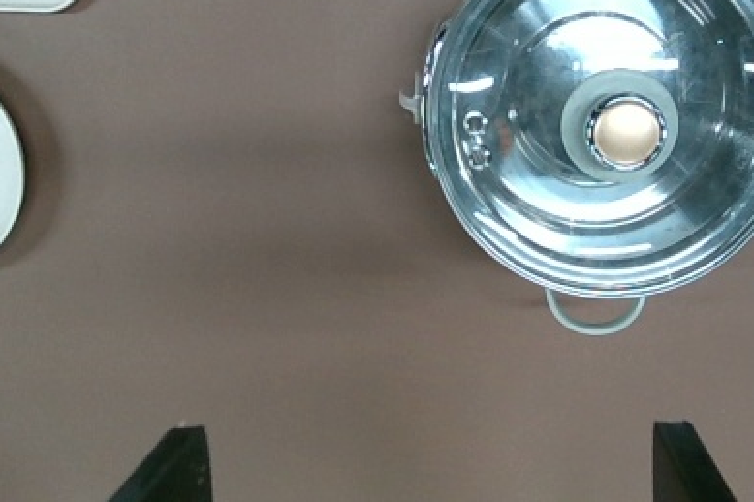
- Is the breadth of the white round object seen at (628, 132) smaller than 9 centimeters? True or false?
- True.
